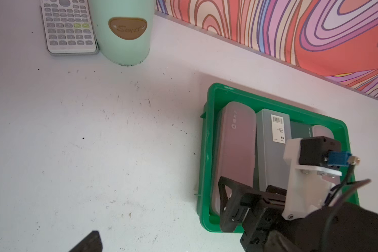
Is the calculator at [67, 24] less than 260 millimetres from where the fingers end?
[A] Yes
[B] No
B
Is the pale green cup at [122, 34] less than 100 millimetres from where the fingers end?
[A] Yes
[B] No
B
